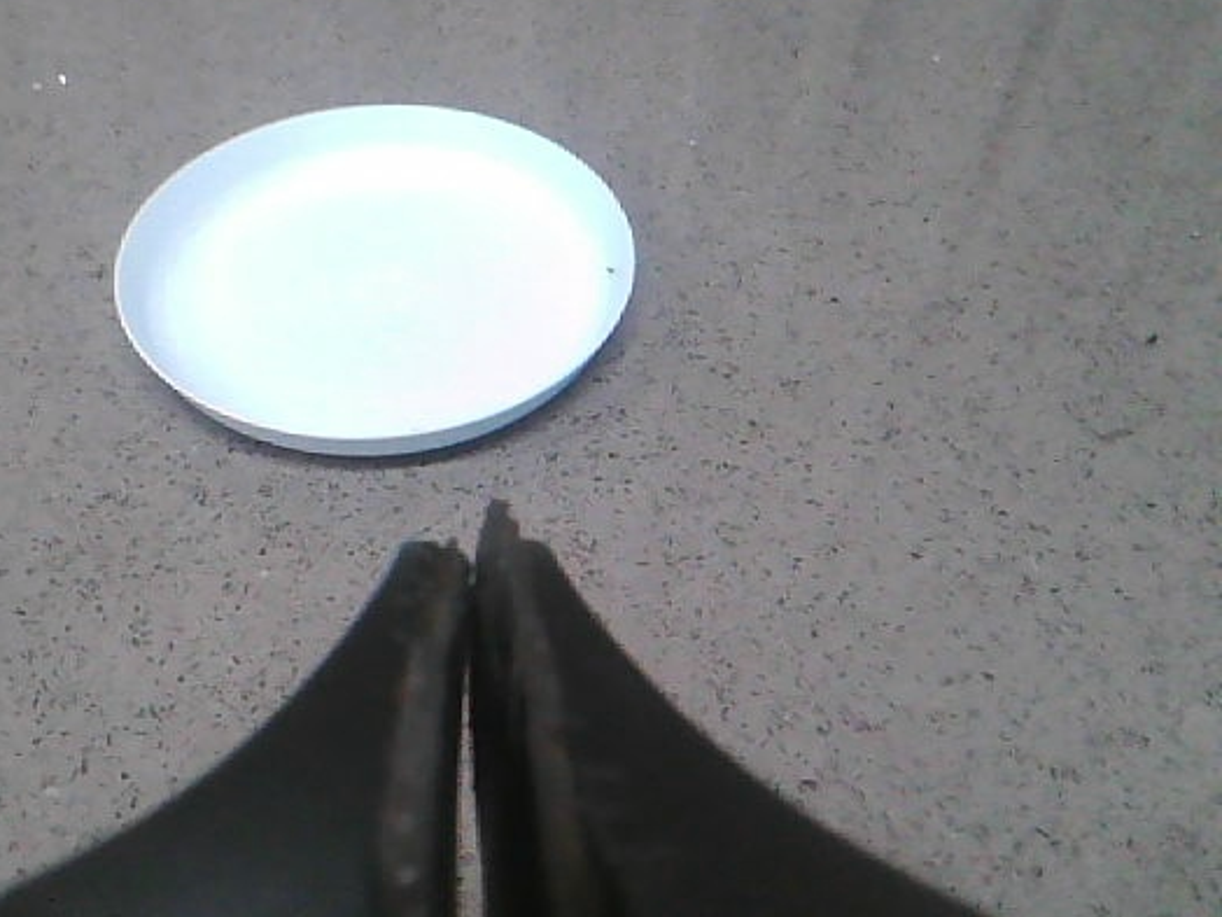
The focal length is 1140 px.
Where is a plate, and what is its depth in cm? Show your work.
Position in the image: (360, 278)
Endpoints: (115, 280), (630, 280)
Size in the image = 630 - 115 = 515 px
True size ≈ 17.9 cm
Distance = focal length × true size / size in the image = 1140 × 17.9 / 515 = 39.6 cm
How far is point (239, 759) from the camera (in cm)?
7.7
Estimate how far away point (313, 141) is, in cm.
46.5
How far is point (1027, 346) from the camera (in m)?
0.392
